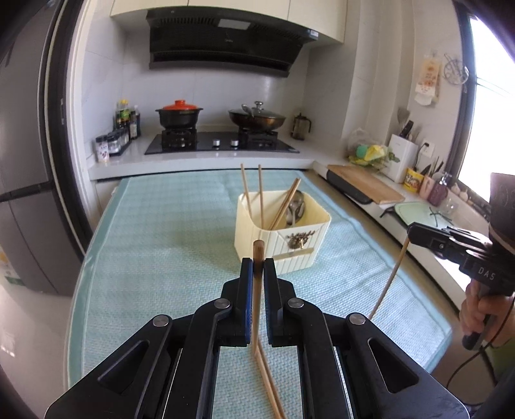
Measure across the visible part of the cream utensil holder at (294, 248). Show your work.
Physical size ≈ 17.6 cm
Opposite edges: (235, 228), (324, 235)
Apparent size = √((324 - 235)² + (235 - 228)²) = 89 px
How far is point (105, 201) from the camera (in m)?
0.69
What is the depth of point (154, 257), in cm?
38.1
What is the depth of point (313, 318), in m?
0.07
